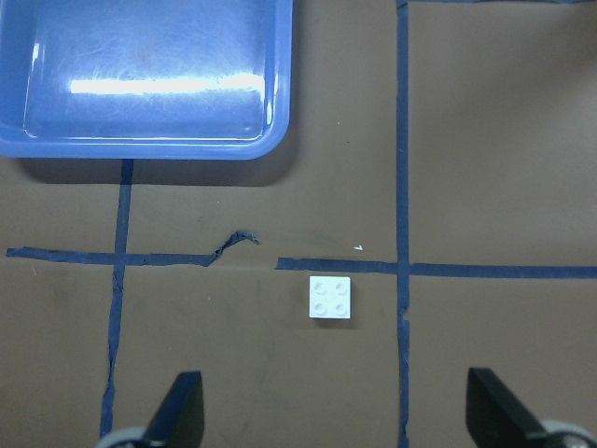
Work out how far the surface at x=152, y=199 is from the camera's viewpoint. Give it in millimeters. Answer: 372 millimeters.
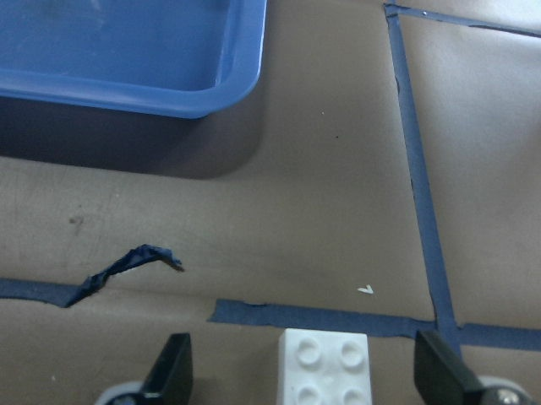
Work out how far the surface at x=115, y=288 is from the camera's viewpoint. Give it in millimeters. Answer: 166 millimeters.
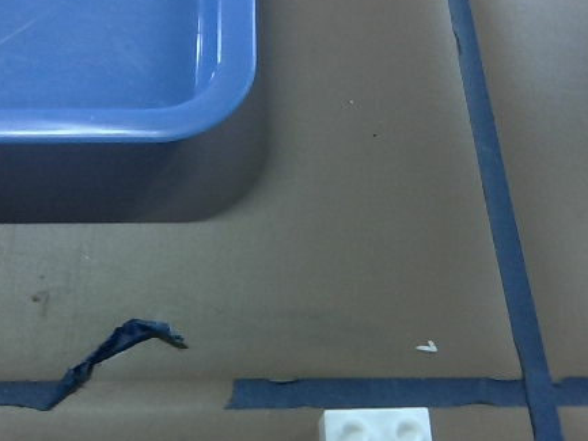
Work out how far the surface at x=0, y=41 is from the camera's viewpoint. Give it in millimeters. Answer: 271 millimeters.
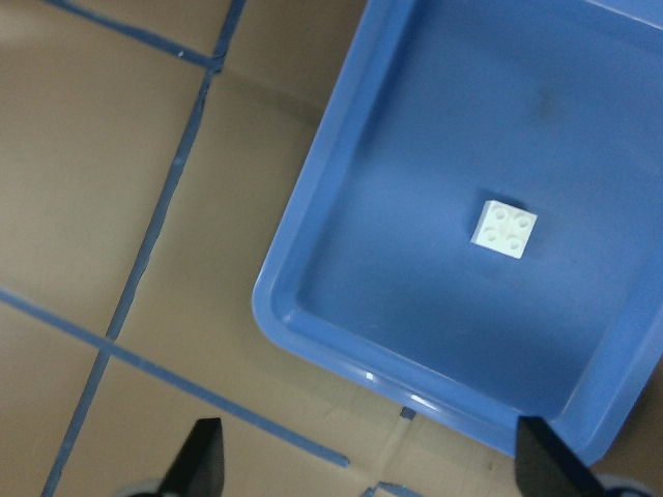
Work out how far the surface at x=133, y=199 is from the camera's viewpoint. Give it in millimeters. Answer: 397 millimeters.
